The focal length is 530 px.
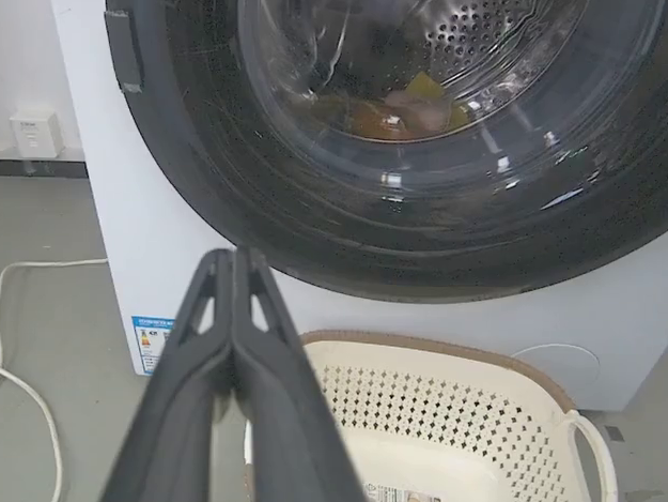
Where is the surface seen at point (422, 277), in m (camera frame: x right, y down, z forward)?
(0.079, 0.024, 0.500)

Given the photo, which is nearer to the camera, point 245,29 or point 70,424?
point 245,29

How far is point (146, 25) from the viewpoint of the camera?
365mm

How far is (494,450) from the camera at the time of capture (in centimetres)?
63.1

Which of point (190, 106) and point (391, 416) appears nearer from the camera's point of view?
point (190, 106)

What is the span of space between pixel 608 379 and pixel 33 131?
108.5cm

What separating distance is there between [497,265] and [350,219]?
0.134 meters

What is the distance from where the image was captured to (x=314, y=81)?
45.7 centimetres

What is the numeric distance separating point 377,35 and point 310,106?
81 mm

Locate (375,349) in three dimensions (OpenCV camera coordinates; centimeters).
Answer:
(4.4, 10.9, 59.8)

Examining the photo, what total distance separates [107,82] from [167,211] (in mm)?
138

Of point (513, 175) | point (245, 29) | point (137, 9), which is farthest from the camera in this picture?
point (513, 175)

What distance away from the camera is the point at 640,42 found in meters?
0.407

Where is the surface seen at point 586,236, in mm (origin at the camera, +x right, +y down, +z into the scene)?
(205, -13, 469)

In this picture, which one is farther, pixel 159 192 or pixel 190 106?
pixel 159 192

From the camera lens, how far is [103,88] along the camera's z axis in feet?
1.368

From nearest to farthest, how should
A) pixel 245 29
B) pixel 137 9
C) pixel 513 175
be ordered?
pixel 137 9, pixel 245 29, pixel 513 175

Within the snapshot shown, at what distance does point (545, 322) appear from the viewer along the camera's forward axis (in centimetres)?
59.4

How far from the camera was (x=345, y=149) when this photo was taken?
19.56 inches

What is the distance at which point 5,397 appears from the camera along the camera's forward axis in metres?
0.652

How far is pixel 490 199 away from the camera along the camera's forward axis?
18.73 inches

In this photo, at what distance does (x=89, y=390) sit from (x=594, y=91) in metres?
0.665

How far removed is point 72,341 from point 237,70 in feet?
1.723
